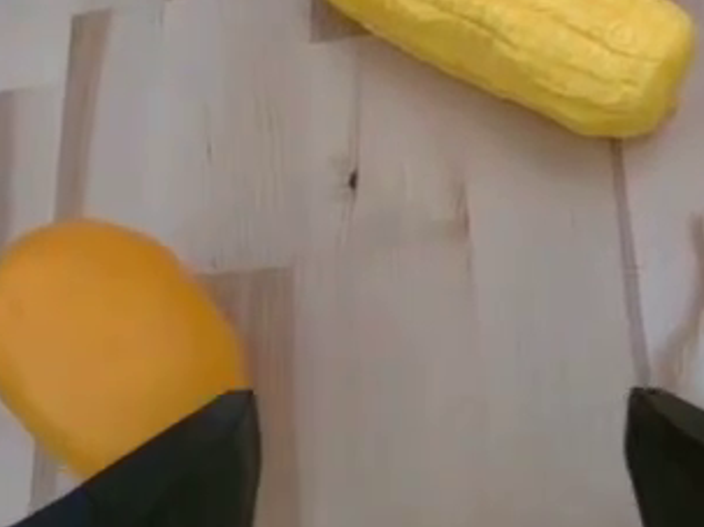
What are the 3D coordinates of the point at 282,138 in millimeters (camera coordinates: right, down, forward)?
(-21, -39, 237)

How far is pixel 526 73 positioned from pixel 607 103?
0.072 ft

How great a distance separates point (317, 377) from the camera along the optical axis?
0.693ft

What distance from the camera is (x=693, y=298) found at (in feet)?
0.634

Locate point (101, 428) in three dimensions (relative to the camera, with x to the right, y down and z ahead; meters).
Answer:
(-0.056, 0.037, 0.169)

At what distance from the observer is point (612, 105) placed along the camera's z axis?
186mm

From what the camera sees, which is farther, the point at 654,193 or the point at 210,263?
the point at 210,263

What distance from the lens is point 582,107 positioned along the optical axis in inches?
7.47

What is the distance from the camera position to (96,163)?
0.251 metres

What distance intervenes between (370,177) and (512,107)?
1.82 inches

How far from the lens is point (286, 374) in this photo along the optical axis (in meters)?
0.213

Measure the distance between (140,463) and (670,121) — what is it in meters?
0.181

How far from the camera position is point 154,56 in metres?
0.258

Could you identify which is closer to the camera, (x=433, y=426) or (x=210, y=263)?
(x=433, y=426)

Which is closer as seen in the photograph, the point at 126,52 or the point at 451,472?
the point at 451,472

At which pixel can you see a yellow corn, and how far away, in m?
[505, 19], 0.192 m

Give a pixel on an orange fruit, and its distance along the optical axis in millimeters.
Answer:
(98, 335), 174 millimeters

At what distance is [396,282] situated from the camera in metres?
0.214
